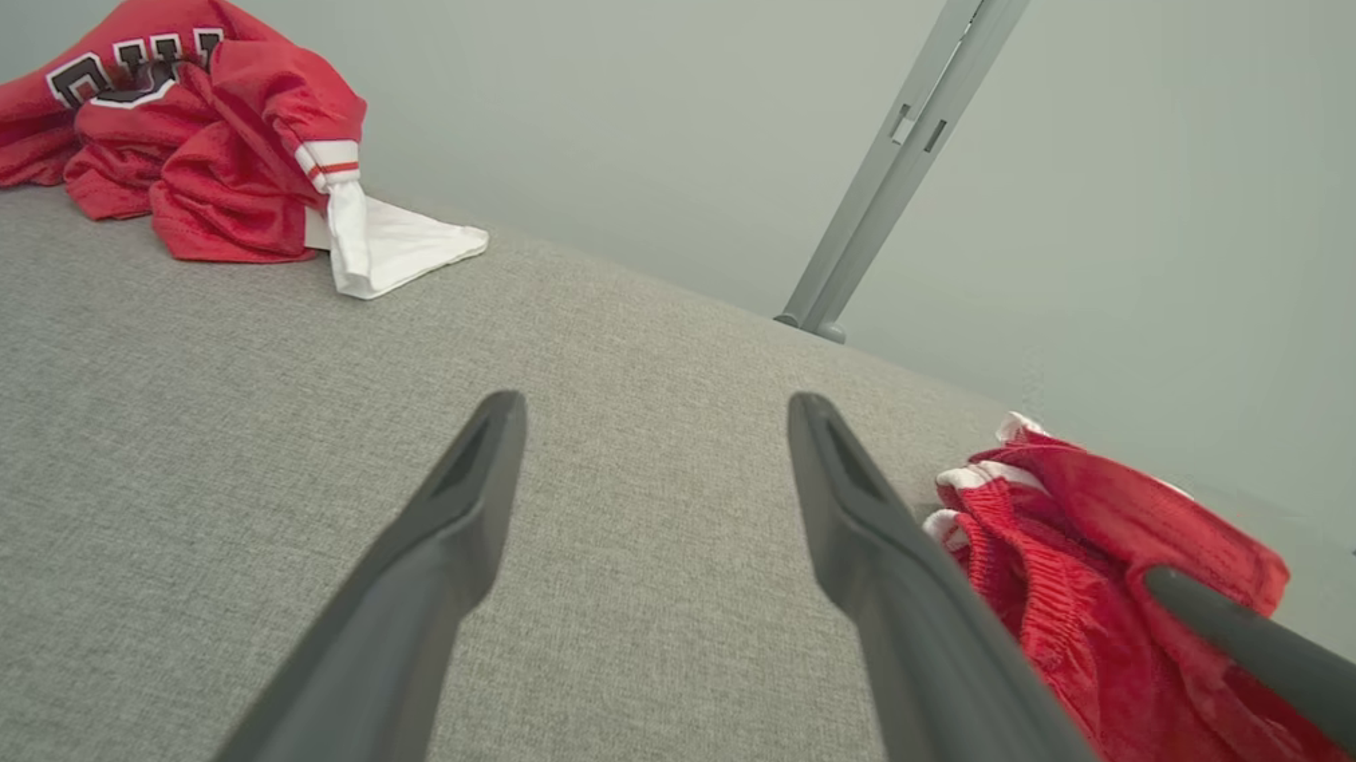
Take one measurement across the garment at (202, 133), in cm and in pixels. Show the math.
Physical span ≈ 11.9 cm
Opposite edges: (168, 249), (239, 10)
Apparent span = √((239 - 168)² + (249 - 10)²) = 249 px
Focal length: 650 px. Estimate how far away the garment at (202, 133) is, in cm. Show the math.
Depth = focal length × physical span / apparent span = 650 × 11.9 / 249 = 31.1 cm
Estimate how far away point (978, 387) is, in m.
0.850
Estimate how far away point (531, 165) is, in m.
0.724
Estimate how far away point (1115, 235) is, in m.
0.731
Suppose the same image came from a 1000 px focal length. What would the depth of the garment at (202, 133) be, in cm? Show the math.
Depth = focal length × physical span / apparent span = 1000 × 11.9 / 249 = 47.8 cm
